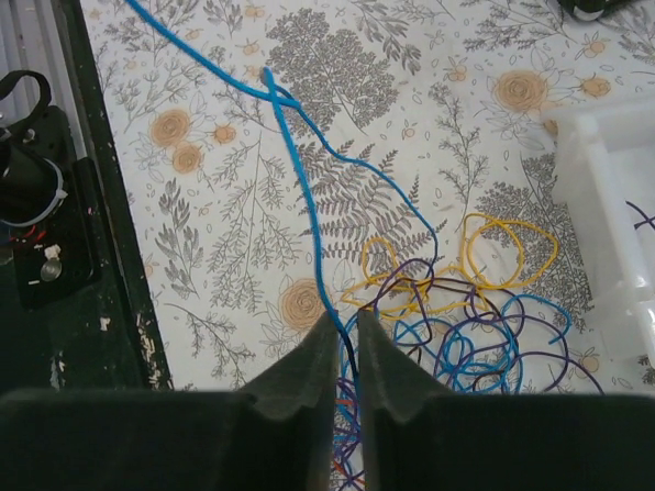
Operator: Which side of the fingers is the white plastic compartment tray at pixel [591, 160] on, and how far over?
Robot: To be in line with the white plastic compartment tray at pixel [591, 160], the fingertips should slide 13.1 centimeters to the right.
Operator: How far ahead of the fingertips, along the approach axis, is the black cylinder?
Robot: To be level with the black cylinder, the gripper must still advance 19.5 centimeters.
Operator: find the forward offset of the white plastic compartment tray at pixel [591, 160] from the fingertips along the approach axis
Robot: Along the gripper's pointing direction, the white plastic compartment tray at pixel [591, 160] lies ahead of the fingertips by 11.2 centimeters.
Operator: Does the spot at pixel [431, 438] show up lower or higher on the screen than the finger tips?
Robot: The spot at pixel [431, 438] is lower in the photo.
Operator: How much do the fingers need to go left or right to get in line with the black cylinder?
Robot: The arm's lateral step to align the jaws with the black cylinder is 26.3 centimeters to the left.
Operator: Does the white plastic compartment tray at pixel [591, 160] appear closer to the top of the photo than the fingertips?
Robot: Yes.
